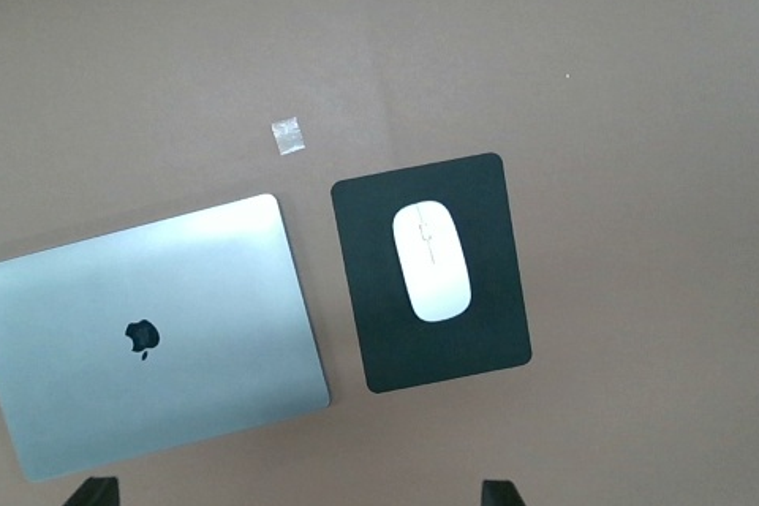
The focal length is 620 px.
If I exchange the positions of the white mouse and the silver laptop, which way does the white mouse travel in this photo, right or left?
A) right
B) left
B)

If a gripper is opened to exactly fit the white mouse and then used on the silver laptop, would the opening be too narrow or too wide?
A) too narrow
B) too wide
A)

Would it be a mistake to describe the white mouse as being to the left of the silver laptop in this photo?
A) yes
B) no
A)

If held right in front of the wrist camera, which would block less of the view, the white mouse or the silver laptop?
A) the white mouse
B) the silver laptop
A)

